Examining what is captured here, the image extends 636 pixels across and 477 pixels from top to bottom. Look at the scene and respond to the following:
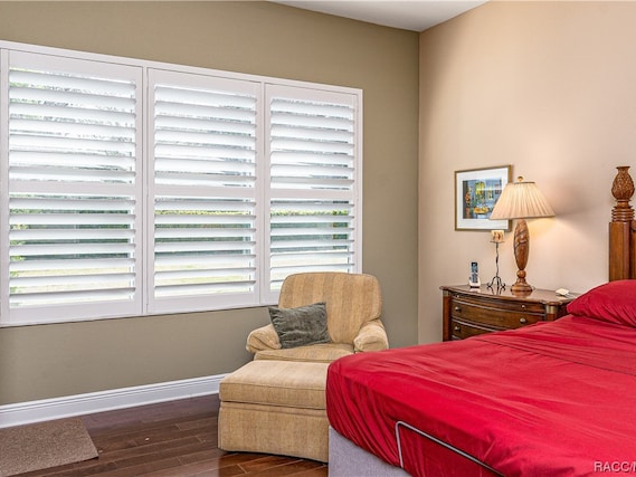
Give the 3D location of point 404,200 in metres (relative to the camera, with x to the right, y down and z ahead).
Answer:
(0.79, -0.35, 5.15)

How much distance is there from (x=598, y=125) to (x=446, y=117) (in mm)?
1473

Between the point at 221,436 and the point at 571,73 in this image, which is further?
the point at 571,73

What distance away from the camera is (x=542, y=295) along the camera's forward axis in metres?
3.72

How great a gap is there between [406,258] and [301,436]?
8.18ft

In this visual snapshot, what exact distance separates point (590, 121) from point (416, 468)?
110 inches

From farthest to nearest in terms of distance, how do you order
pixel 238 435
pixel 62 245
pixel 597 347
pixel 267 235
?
pixel 267 235 > pixel 62 245 > pixel 238 435 > pixel 597 347

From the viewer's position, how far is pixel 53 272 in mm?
3666

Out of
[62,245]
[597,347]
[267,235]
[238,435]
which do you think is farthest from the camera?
[267,235]

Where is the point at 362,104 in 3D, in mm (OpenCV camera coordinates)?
(392, -1175, 4890)

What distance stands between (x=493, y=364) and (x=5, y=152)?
3151mm

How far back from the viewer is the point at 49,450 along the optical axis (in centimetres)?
317

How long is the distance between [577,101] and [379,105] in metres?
1.71

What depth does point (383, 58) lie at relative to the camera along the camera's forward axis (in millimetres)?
5016

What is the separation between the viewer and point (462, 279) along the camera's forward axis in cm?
477

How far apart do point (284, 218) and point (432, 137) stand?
1608 mm

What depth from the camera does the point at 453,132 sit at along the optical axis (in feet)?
15.9

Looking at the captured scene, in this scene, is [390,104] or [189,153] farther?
[390,104]

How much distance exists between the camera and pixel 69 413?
376cm

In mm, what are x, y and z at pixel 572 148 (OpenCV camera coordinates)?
(1750, -622, 3843)

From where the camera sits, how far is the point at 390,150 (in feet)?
16.6

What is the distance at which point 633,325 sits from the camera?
2820mm

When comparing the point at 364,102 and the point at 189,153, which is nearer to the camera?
the point at 189,153
